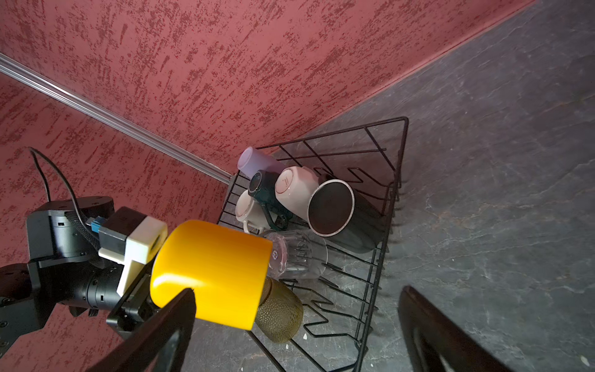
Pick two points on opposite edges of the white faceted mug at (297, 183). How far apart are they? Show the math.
Actual size ≈ 7.5 cm
Edge pixels: (289, 210), (302, 167)
Size in pixels = √((302 - 289)² + (210 - 167)²) = 45 px
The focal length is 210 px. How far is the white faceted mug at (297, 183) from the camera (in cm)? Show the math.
Depth = focal length × actual size / size in pixels = 210 × 7.5 / 45 = 35.0 cm
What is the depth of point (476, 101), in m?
0.33
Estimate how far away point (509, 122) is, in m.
0.29
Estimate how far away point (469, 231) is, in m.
0.27
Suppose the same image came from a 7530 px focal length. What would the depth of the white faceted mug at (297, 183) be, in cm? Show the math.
Depth = focal length × actual size / size in pixels = 7530 × 7.5 / 45 = 1255.0 cm
